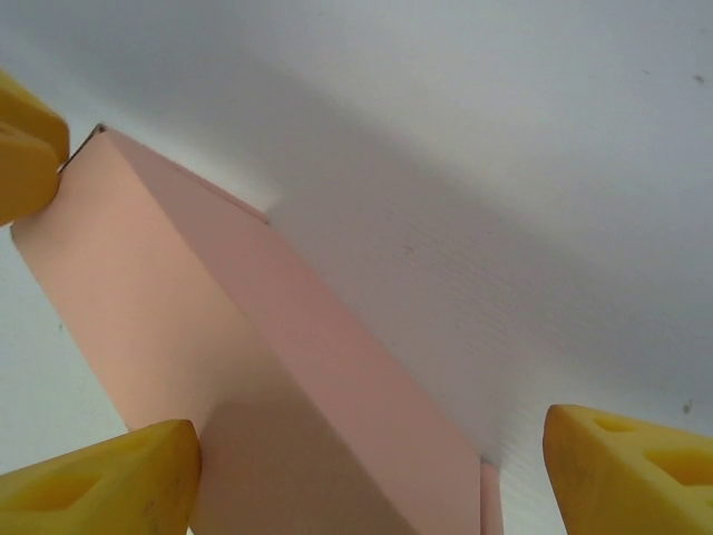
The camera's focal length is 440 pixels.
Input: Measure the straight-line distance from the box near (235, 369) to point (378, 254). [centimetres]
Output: 10.8
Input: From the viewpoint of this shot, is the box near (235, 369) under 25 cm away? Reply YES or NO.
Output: YES
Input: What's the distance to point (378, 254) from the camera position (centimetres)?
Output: 19.7
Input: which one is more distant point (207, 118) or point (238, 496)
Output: point (207, 118)
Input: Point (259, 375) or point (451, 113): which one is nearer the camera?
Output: point (259, 375)
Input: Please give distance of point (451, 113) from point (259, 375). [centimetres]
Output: 15.1
